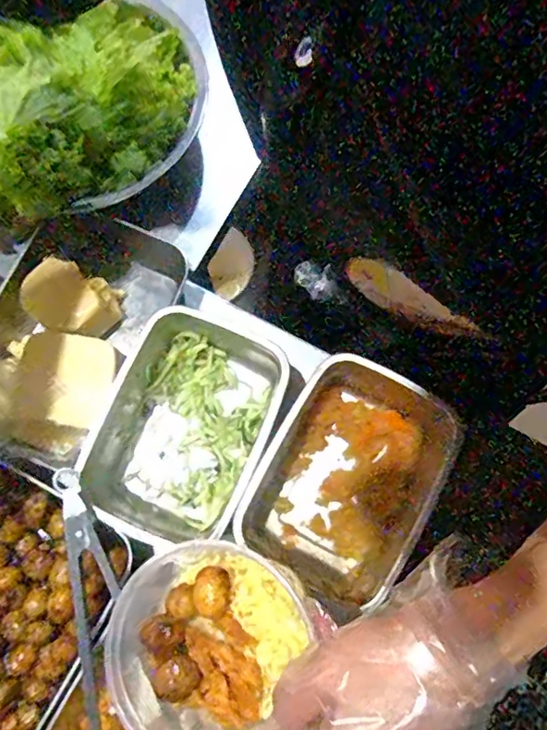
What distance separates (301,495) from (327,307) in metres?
0.175

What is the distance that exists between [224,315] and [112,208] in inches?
5.82

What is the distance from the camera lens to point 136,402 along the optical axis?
49.9cm

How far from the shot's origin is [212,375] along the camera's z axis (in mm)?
523

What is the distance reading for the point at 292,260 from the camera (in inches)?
19.19

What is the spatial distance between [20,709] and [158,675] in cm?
20.4

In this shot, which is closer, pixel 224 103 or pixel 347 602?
pixel 347 602

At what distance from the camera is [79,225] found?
0.498 meters

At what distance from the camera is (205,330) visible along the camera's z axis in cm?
49.8

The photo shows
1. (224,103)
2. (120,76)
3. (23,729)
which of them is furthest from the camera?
(224,103)

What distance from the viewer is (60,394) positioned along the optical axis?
1.578ft

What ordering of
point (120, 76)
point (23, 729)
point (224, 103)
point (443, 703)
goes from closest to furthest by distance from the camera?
point (443, 703) → point (23, 729) → point (120, 76) → point (224, 103)

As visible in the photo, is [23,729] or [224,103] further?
[224,103]

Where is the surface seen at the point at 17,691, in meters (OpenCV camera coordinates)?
(-0.210, 0.268, 0.452)

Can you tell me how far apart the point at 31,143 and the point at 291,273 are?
24.2 cm

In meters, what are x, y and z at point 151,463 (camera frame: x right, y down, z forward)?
(-0.114, 0.092, 0.515)

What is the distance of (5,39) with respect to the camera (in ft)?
1.563

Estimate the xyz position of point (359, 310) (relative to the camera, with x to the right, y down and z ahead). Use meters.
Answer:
(0.076, -0.048, 0.485)

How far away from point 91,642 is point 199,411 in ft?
0.682

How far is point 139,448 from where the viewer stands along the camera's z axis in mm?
516

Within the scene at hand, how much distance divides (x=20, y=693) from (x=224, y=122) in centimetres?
57.0

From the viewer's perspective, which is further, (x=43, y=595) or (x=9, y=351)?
(x=9, y=351)

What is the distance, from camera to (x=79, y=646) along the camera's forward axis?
0.429 m
